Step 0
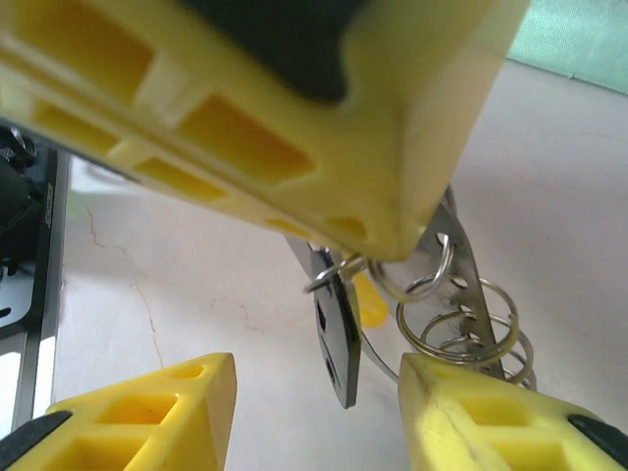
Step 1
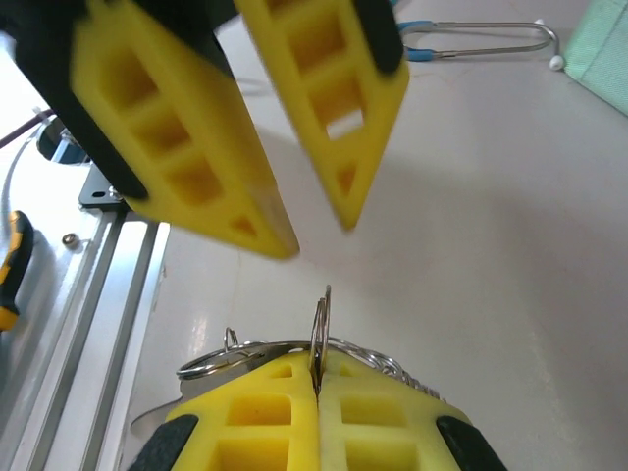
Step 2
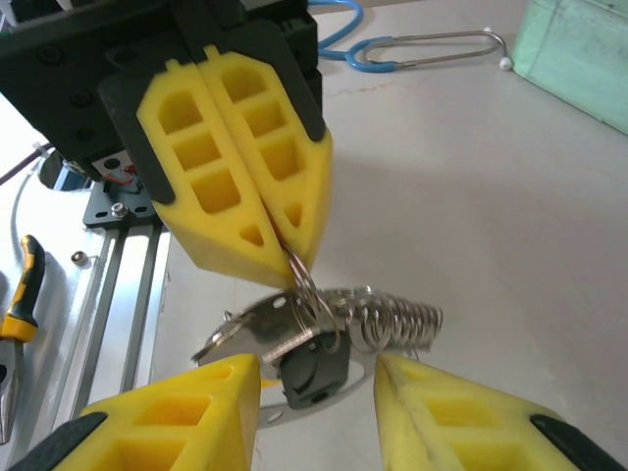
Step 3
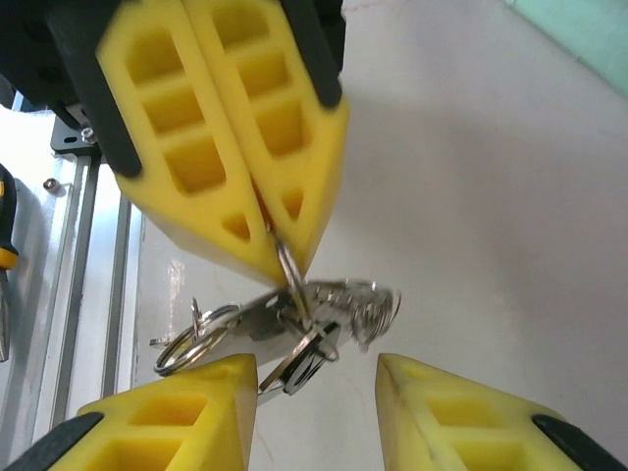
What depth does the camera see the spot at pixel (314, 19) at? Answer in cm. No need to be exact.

8 centimeters

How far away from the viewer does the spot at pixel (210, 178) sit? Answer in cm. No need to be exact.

9 centimeters

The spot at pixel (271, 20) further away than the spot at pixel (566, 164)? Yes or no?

No

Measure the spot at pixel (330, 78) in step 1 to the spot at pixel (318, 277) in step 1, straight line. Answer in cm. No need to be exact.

20 centimeters

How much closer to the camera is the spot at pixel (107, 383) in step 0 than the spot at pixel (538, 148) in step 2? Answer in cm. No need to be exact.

15 centimeters

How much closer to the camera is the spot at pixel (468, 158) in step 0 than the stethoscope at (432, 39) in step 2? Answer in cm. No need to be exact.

21 centimeters

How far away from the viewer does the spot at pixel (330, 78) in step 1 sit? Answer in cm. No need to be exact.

8 centimeters

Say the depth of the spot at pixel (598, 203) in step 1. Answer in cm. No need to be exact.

29 centimeters

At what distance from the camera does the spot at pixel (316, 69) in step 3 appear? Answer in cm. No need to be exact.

8 centimeters

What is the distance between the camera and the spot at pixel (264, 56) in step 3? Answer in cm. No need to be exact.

8 centimeters

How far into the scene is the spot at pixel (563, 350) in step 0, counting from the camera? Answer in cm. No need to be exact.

18 centimeters

